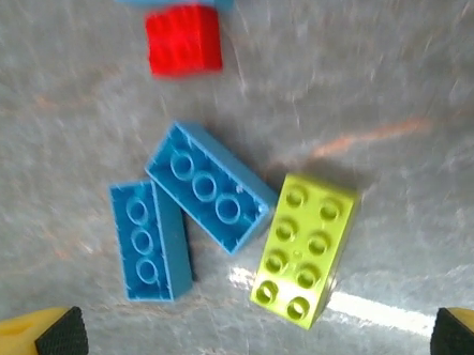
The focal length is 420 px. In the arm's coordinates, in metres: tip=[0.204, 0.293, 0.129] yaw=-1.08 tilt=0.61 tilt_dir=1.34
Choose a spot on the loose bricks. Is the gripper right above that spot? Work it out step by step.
Loose bricks: at (304, 248)
Where the gripper would land: (370, 231)
Gap right in the image ~ -0.025 m
Gap up in the image ~ -0.006 m
Image right, in the arm's axes = (cos(yaw), sin(yaw)) = (cos(-1.08), sin(-1.08)) = (0.471, -0.882)
Image up, in the arm's axes = (-sin(yaw), cos(yaw)) = (0.882, 0.471)
Move = gap right * image right + gap up * image up = -0.025 * (0.471, -0.882) + (-0.006) * (0.882, 0.471) = (-0.017, 0.019) m
Target = tip + move = (0.204, 0.293) + (-0.017, 0.019) = (0.187, 0.312) m
Length of the move = sqrt((-0.017)**2 + 0.019**2) = 0.025 m
Lined up (within 0.02 m)? 0.025 >= 0.02, so no
